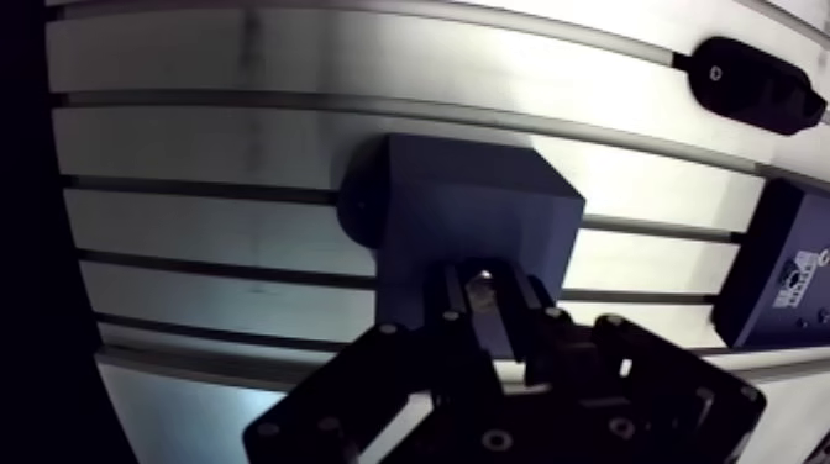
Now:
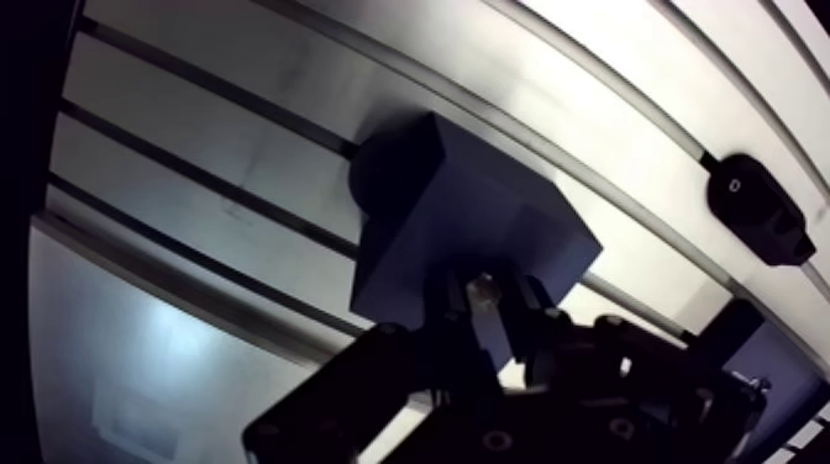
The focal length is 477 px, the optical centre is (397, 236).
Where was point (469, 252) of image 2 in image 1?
[455, 258]
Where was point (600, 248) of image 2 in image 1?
[584, 201]
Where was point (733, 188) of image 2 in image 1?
[715, 76]
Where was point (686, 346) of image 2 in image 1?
[738, 247]
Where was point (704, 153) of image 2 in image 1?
[673, 55]
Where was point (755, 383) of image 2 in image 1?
[824, 254]
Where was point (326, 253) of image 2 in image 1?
[351, 294]
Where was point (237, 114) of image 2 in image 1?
[224, 205]
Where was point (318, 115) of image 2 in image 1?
[291, 179]
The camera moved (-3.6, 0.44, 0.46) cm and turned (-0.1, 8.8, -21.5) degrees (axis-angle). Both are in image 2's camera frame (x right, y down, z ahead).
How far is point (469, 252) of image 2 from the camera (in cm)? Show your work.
Match in image 1: (455, 258)
Lens distortion: small
Without the rotation = (455, 258) rotated by (0.1, -8.8, 21.5) degrees = (371, 263)
Parallax in x = 371 - 469 = -98 px
Pixels from centre = 371 - 397 = -26 px
Depth = (focal length * move right - pixels from centre * move ahead) / parallax = (477 * (-3.6) - (-26) * 0.46) / (-98) = (-1717.2 - (-11.96)) / (-98) = -1705.24 / (-98) = 17.4 cm
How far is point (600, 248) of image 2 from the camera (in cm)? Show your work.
Match in image 1: (584, 201)
Lens distortion: too large to triangulate
Depth by eye ≈ 17.2 cm
